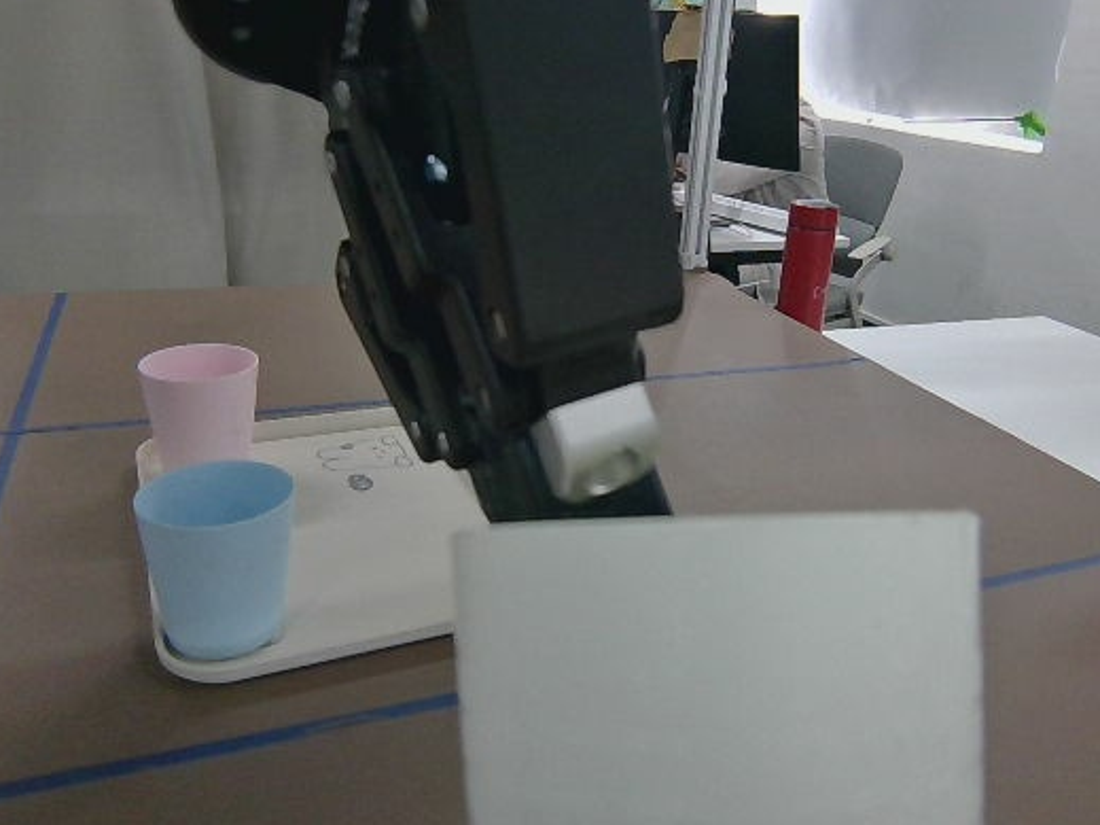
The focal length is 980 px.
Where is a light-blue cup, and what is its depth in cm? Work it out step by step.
Pixel: (206, 503)
Edges: (214, 463), (214, 658)
Size in pixels = 658 - 463 = 195 px
Real size ≈ 10.0 cm
Depth = focal length · real size / size in pixels = 980 · 10.0 / 195 = 50.3 cm
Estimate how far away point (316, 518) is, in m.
0.651
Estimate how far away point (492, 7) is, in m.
0.160
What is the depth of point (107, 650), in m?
0.508
